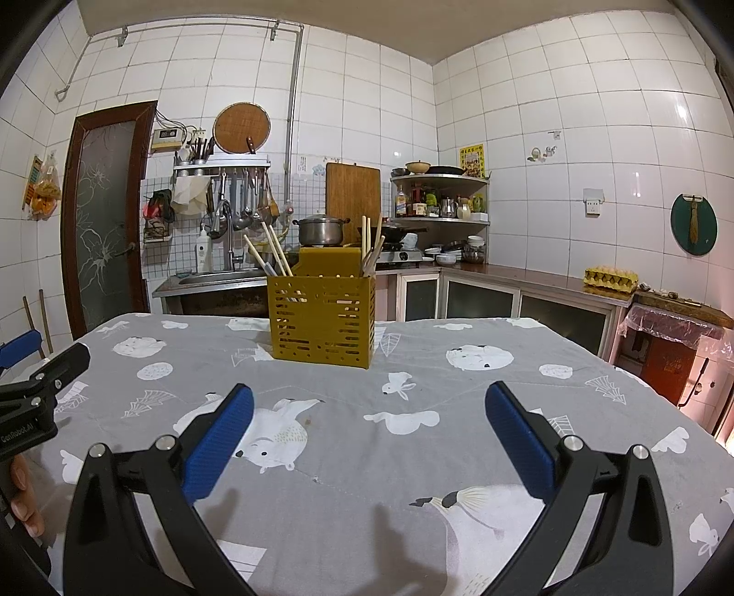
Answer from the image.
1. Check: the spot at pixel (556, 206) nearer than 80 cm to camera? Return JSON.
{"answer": false}
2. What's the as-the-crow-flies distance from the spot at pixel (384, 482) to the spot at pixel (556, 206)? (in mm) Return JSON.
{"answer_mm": 1901}
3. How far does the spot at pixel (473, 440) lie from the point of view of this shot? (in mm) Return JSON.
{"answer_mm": 235}
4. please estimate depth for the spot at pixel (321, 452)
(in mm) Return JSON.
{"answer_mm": 224}
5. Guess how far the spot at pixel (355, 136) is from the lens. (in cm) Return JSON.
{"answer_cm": 182.6}
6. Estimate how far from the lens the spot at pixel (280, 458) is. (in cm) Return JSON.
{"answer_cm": 21.1}
